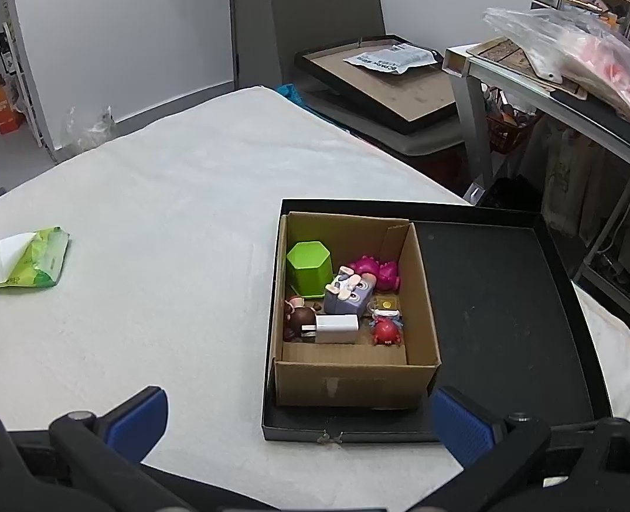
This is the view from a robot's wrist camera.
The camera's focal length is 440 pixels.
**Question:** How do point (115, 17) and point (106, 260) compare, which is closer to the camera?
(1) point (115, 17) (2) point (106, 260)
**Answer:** (2) point (106, 260)

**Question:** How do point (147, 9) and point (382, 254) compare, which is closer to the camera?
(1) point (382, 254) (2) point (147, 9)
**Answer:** (1) point (382, 254)

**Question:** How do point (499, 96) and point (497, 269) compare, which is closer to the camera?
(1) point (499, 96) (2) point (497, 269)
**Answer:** (2) point (497, 269)

